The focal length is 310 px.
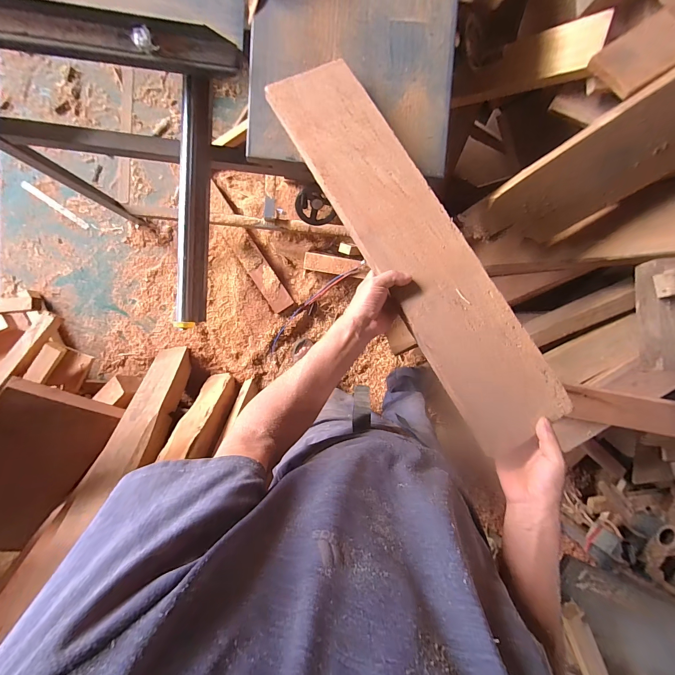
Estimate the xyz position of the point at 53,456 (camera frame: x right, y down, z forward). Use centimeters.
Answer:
(-104.9, 44.0, 112.7)

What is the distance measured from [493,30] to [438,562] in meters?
1.23

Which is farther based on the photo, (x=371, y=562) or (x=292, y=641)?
(x=371, y=562)

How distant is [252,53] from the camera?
0.58 metres

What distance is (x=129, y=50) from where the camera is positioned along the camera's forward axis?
56.2cm

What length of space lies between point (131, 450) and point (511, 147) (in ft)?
4.99

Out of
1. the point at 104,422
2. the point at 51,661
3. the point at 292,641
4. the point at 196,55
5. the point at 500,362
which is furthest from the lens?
the point at 104,422

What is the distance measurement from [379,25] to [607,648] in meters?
1.50

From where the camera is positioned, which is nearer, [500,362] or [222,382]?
[500,362]

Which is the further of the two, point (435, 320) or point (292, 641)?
point (435, 320)

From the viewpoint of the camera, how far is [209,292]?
1.28 m

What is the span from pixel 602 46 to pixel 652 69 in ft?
0.39

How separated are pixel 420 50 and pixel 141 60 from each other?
0.55 meters

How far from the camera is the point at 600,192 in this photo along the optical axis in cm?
72.9

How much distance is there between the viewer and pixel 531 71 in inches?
31.01

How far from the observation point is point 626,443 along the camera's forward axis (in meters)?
1.15

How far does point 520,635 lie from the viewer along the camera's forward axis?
0.24 metres

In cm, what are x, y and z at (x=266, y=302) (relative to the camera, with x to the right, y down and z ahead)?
(-30.1, -14.7, 128.3)

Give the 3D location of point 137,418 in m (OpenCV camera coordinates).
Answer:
(-0.624, 0.252, 0.950)

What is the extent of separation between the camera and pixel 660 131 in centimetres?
64.1

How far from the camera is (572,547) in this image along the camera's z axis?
1.08 meters

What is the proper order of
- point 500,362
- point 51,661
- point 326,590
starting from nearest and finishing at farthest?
point 51,661 < point 326,590 < point 500,362

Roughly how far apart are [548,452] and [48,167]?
4.264 feet
